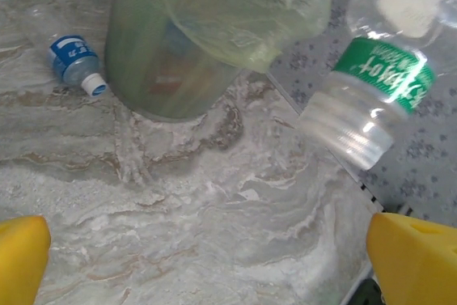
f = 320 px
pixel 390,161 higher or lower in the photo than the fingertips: higher
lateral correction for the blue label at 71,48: left
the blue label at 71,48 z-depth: 45.6 cm
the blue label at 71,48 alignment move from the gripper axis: left 19.4 cm; down 3.9 cm
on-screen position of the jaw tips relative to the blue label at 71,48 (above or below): below
